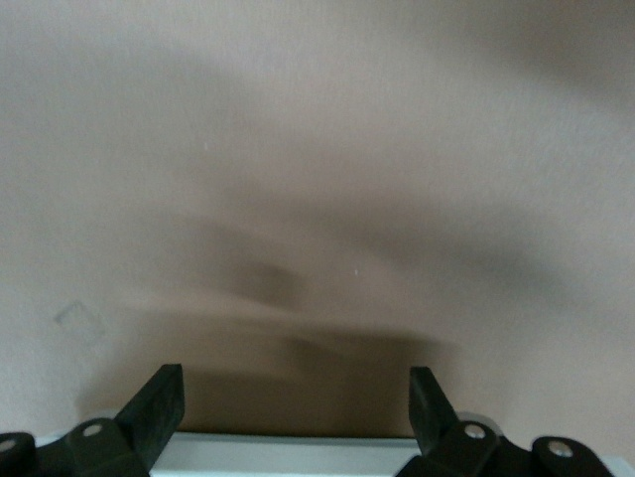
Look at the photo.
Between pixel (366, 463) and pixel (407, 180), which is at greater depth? The farther one is pixel (366, 463).
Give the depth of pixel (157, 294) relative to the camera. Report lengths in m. Somewhere near 0.20 metres.
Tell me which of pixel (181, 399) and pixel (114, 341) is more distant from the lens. Pixel (114, 341) is deeper.
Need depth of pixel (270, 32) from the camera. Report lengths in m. I'd estimate 0.16 metres.
